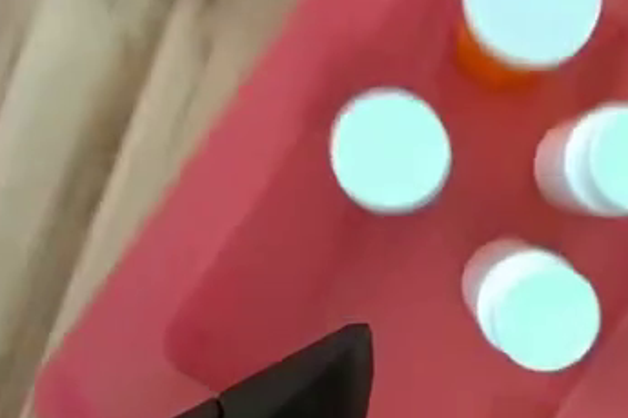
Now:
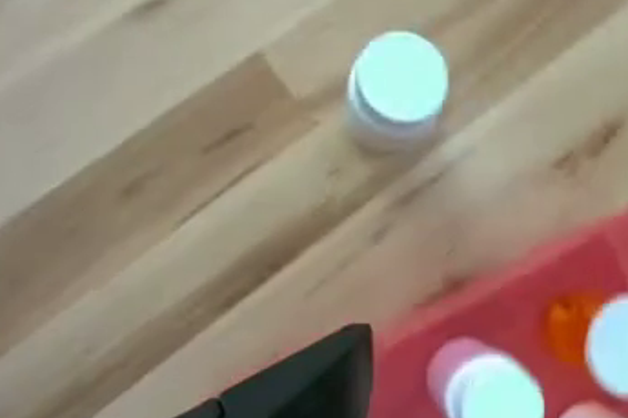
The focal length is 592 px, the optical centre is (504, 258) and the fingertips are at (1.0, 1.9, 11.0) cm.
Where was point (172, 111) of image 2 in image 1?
out of view
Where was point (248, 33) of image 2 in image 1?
out of view
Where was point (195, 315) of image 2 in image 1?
[65, 232]
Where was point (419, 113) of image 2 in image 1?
out of view
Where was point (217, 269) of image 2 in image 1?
[57, 175]
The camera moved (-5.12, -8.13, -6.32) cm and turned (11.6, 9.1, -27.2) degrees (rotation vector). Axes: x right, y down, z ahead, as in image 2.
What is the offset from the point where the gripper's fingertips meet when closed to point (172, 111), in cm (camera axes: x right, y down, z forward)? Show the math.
In image 1: out of view, so can't triangulate
Depth by eye ≈ 26.8 cm
Right of the camera ≈ -15.2 cm
Down from the camera ≈ -6.7 cm
Offset = (right, down, depth) - fingertips = (-15.2, -6.7, 26.8) - (1.0, 1.9, 11.0) = (-16.2, -8.6, 15.8) cm
Would the fingertips close on that exact spot? no
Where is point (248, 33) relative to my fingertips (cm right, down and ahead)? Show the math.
In image 1: out of view, so can't triangulate
Depth by eye ≈ 27.6 cm
Right of the camera ≈ -12.1 cm
Down from the camera ≈ -10.6 cm
Offset = (right, down, depth) - fingertips = (-12.1, -10.6, 27.6) - (1.0, 1.9, 11.0) = (-13.1, -12.5, 16.6) cm
Would the fingertips close on that exact spot? no
